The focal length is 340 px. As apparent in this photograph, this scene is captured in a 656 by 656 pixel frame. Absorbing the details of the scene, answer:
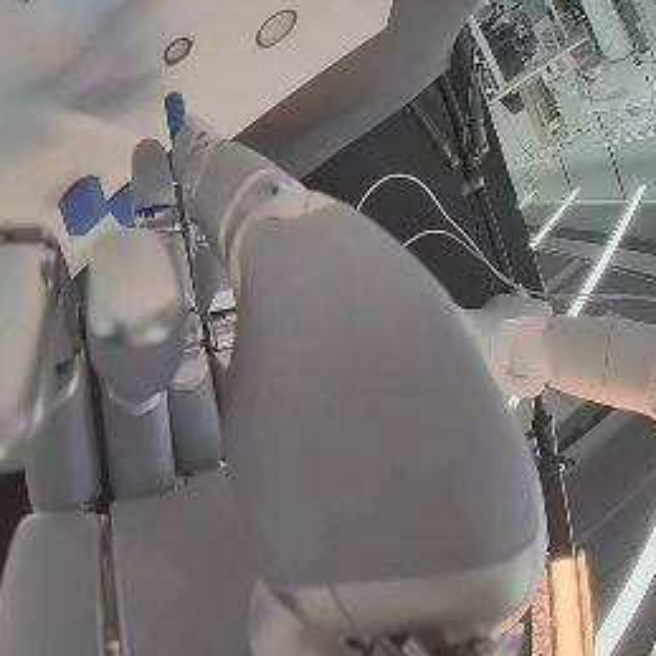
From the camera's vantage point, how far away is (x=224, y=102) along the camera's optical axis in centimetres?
16.8

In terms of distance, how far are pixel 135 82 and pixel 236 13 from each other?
0.047 metres

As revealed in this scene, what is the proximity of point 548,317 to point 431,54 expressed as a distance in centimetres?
32.1

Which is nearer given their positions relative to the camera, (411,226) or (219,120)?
(219,120)

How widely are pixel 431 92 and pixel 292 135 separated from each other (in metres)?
0.467

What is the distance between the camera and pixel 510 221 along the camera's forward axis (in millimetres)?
1290

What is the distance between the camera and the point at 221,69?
5.31 inches

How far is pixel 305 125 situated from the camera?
31.9cm

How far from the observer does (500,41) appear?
2.405m

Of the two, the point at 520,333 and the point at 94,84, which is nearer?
the point at 94,84

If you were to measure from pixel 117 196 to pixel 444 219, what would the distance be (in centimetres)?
64.3

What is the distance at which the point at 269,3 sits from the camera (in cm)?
11.4

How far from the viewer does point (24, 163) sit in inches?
3.69

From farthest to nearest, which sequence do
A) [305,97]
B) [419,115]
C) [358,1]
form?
1. [419,115]
2. [305,97]
3. [358,1]

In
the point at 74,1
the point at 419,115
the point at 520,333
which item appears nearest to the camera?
the point at 74,1

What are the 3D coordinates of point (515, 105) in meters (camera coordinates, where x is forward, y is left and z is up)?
(2.794, -1.914, 1.664)

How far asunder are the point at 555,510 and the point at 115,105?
795mm

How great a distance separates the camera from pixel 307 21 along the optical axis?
0.474 feet

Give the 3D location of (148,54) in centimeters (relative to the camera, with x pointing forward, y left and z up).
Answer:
(9.5, 6.5, 7.8)

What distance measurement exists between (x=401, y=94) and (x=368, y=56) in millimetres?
274

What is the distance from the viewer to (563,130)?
2.738m

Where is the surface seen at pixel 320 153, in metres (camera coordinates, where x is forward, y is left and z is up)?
(0.512, 0.010, 0.222)

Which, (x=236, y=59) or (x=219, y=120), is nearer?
(x=236, y=59)
